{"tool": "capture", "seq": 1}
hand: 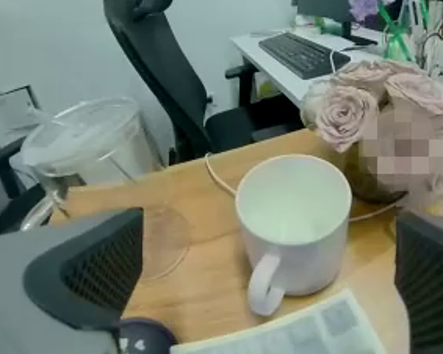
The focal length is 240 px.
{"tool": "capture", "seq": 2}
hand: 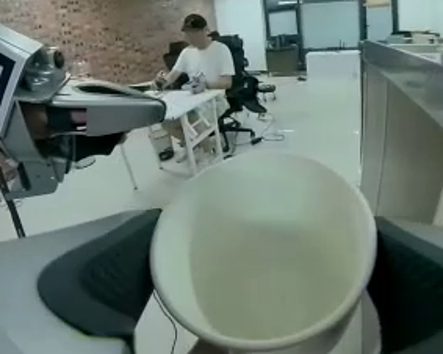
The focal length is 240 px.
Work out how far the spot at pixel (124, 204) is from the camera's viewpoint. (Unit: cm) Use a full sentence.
The camera depth at the spot at pixel (124, 204) is 196.3 cm.
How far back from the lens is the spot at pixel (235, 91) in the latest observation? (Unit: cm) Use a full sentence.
The distance from the camera to the spot at pixel (235, 91) in the latest observation comes out to 217.6 cm.
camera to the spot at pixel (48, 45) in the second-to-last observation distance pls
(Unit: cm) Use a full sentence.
The spot at pixel (48, 45) in the second-to-last observation sits 87.2 cm from the camera.
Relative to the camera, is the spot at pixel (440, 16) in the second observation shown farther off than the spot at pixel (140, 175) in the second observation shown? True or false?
true
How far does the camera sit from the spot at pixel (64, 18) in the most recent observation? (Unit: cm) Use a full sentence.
From the lens, the spot at pixel (64, 18) in the most recent observation is about 243.9 cm away.
